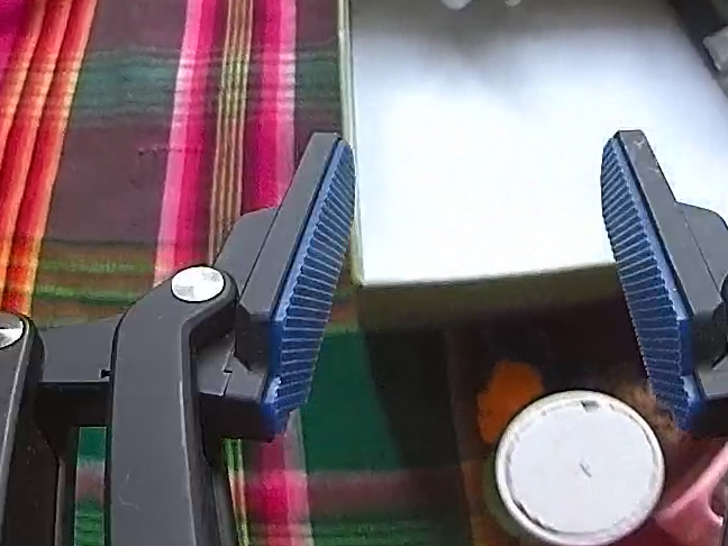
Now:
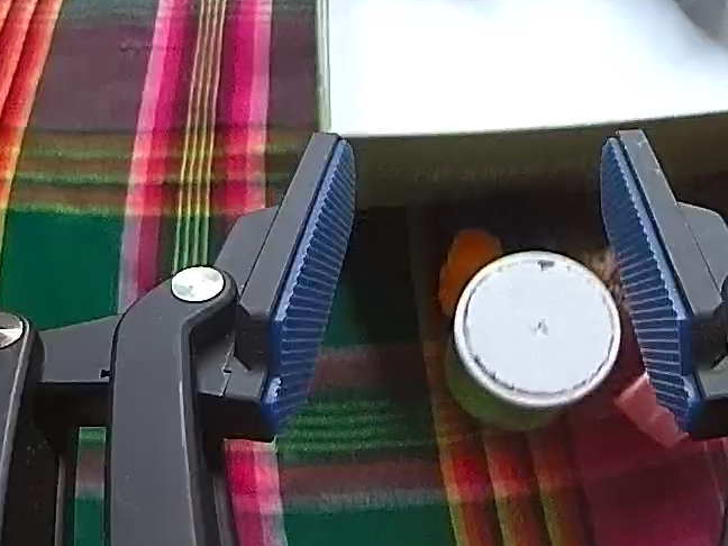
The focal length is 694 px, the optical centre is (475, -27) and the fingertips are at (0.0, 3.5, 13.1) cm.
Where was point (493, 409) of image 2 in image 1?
out of view
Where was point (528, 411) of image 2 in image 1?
out of view
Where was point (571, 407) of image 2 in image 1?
out of view
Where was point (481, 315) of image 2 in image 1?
[524, 460]
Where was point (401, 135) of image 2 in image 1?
[443, 279]
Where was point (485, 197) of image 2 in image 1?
[525, 320]
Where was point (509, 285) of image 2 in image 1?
[552, 429]
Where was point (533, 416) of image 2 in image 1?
out of view
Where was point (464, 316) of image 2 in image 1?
[506, 460]
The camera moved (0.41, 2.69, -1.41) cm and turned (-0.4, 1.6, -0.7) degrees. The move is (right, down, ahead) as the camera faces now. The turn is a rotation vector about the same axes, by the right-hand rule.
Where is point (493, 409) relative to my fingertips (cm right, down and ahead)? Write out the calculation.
Match in image 1: out of view, so can't triangulate
Estimated depth ≈ 13.2 cm
Right of the camera ≈ 0.4 cm
Down from the camera ≈ 9.7 cm
From the fingertips = (right, down, depth) - fingertips = (0.4, 9.7, 13.2) - (0.0, 3.5, 13.1) = (0.4, 6.2, 0.1) cm
Between the fingers? no
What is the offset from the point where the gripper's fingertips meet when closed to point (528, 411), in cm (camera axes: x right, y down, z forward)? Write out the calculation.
Match in image 1: out of view, so can't triangulate
Estimated depth ≈ 11.6 cm
Right of the camera ≈ 1.0 cm
Down from the camera ≈ 8.6 cm
From the fingertips = (right, down, depth) - fingertips = (1.0, 8.6, 11.6) - (0.0, 3.5, 13.1) = (1.0, 5.1, -1.5) cm
Between the fingers? no
